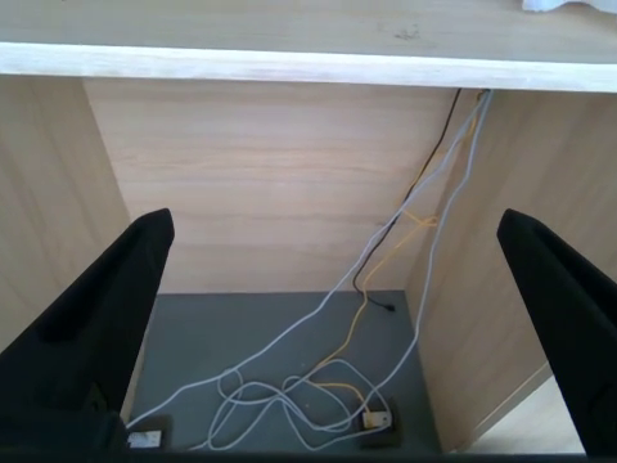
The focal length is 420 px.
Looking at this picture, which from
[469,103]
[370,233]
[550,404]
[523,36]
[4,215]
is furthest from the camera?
[370,233]

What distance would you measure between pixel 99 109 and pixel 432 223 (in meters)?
0.752

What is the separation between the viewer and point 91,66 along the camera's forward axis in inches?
10.06

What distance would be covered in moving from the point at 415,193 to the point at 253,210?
14.65 inches

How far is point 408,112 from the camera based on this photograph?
2.785 ft

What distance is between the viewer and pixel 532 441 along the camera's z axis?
2.859 ft

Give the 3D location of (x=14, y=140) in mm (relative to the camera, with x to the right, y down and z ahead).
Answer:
(-391, -120, 584)

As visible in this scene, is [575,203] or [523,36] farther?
[575,203]

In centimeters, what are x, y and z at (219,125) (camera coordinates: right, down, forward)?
(-17.1, -20.1, 84.5)

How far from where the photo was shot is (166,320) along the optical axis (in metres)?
1.173

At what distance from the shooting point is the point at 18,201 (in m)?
0.590

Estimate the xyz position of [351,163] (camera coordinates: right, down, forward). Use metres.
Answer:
(0.093, -0.140, 0.934)

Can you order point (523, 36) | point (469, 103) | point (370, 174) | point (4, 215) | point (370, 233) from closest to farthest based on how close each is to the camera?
point (523, 36) < point (4, 215) < point (469, 103) < point (370, 174) < point (370, 233)

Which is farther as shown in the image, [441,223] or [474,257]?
[441,223]

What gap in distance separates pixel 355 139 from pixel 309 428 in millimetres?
673

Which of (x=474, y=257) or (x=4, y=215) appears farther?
(x=474, y=257)

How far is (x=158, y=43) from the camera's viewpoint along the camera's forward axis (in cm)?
25.4

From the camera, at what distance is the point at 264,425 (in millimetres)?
1021

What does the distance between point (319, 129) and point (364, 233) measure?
32.9 centimetres

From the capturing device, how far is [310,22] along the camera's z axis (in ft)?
0.925

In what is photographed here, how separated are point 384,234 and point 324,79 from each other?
0.853 m

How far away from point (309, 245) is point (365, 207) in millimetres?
183

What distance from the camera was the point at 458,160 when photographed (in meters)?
0.911
